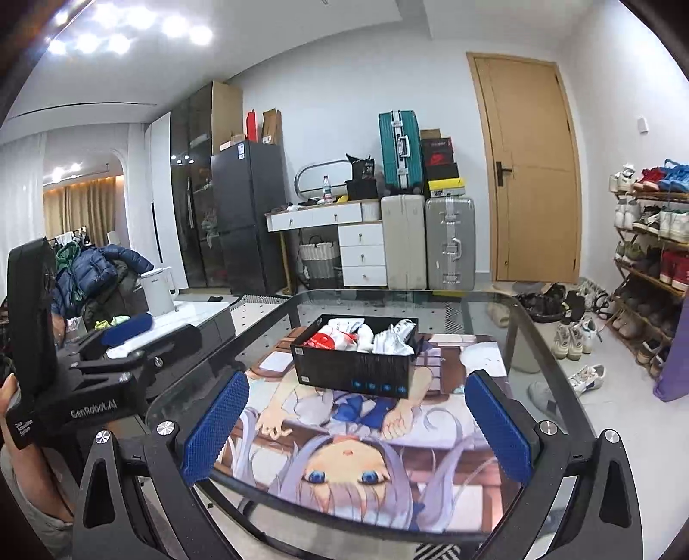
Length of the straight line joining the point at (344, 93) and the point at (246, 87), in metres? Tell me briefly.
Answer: 1.26 m or so.
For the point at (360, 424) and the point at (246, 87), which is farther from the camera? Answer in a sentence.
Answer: The farther one is the point at (246, 87).
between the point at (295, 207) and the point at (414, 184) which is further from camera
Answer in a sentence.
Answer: The point at (295, 207), it's more distant.
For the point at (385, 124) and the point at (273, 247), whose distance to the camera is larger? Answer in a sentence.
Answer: That's the point at (273, 247).
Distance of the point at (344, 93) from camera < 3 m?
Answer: Yes.
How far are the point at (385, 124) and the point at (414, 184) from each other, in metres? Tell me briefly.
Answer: 0.49 m
